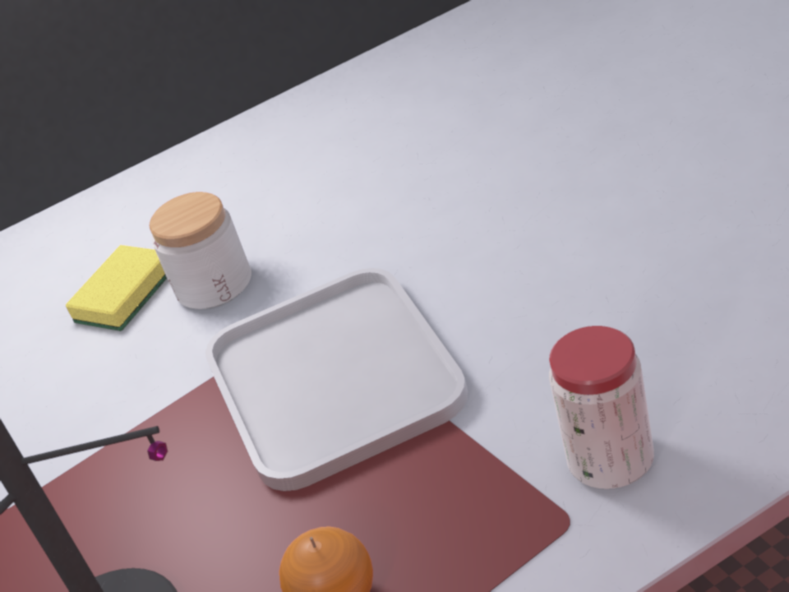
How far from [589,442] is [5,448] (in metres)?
0.436

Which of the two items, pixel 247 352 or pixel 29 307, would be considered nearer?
pixel 247 352

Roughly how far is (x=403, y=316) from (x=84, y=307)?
0.349 m

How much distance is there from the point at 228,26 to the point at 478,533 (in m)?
0.807

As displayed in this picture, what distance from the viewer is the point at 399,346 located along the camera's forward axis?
4.024 feet

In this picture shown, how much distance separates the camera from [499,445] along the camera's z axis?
3.625 feet

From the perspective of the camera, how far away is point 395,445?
1.131 metres

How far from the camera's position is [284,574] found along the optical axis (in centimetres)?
97.6

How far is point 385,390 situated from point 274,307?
17.5cm

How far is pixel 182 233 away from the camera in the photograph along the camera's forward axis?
128.8 centimetres

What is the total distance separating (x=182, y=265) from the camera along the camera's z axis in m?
1.307

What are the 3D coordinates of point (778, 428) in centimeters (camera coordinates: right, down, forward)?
(31.2, 10.8, 104.8)

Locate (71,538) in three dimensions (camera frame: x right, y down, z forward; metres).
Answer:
(-0.242, 0.182, 0.965)

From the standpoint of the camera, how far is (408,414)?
115.2cm

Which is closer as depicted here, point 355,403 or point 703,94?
point 355,403

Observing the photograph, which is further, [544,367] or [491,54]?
[491,54]

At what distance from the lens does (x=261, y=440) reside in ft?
3.841
